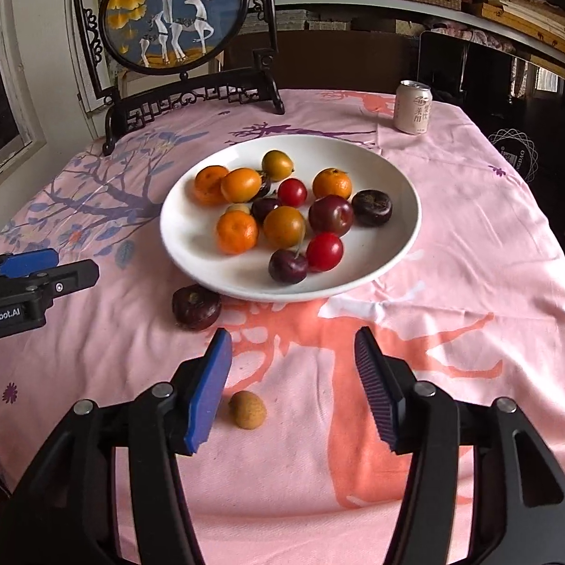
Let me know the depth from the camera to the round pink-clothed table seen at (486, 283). 22.2 centimetres
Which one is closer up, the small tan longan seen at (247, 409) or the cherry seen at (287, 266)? the small tan longan
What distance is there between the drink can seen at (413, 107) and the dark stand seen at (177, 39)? 47.1 centimetres
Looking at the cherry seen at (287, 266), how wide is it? 3.1 centimetres
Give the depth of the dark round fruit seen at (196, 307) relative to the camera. 20.6 centimetres
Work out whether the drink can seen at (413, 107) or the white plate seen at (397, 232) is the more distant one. the drink can
